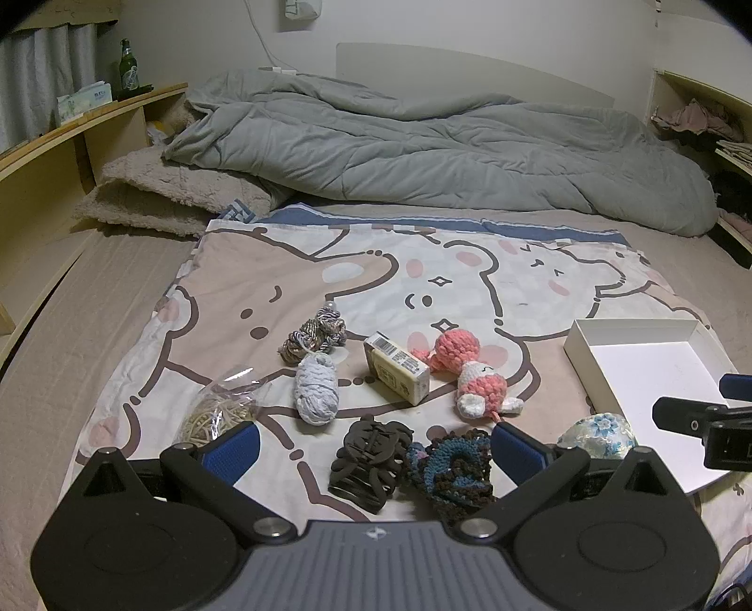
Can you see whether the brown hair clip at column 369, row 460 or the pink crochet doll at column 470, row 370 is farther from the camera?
The pink crochet doll
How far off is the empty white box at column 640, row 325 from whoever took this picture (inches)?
17 inches
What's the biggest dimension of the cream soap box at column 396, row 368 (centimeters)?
9 centimeters
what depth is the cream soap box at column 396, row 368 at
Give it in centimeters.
36 centimeters
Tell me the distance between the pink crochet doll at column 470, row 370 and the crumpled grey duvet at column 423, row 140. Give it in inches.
29 inches
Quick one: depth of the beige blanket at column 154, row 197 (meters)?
0.62 meters
